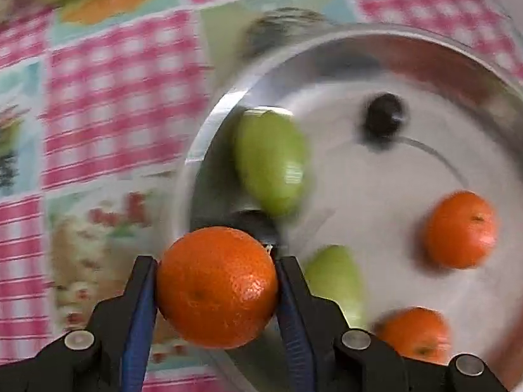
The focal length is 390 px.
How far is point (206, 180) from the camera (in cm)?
20.1
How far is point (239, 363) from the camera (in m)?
0.159
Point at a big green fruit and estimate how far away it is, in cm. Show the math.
Position in the image: (271, 151)
Endpoints: (271, 111), (271, 215)
Size in pixels = 215 - 111 = 104 px
True size ~ 5.3 cm
Distance from the camera = focal length * true size / size in pixels = 390 * 5.3 / 104 = 19.9 cm
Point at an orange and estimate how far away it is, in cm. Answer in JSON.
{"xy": [215, 288], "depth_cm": 9.9}
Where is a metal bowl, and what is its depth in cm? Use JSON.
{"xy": [472, 131], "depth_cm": 20.1}
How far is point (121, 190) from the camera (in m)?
0.232
